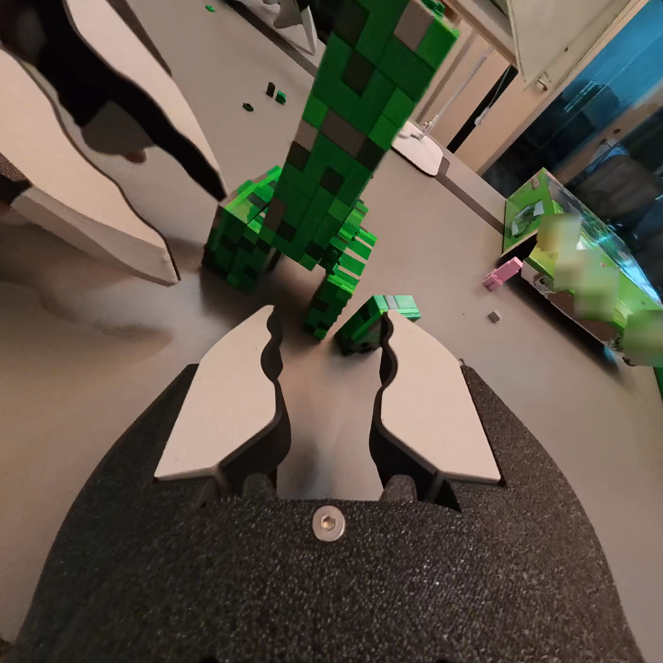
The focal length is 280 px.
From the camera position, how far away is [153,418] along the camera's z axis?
0.238 feet

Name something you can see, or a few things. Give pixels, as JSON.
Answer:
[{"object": "green lego box", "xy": [559, 251]}]

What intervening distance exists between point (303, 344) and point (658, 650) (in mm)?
314

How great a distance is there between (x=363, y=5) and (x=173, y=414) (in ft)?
0.402

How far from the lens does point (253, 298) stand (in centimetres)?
17.9

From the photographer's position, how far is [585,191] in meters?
2.542

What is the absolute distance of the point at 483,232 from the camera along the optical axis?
43.0cm

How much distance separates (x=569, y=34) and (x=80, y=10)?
0.528 metres

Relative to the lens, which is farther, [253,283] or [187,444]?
[253,283]

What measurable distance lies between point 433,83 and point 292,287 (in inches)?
153.76

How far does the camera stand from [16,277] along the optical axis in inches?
4.97

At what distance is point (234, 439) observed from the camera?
0.221 ft

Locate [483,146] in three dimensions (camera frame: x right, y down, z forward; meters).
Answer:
(1.715, -2.080, 3.128)

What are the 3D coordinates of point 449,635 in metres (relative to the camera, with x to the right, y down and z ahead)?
(0.016, 0.042, 0.038)

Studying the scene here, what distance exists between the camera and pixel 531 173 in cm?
323.4

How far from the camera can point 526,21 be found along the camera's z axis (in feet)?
1.075

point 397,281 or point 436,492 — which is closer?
point 436,492

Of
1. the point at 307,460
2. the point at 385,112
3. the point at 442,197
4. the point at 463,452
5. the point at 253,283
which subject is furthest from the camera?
the point at 442,197
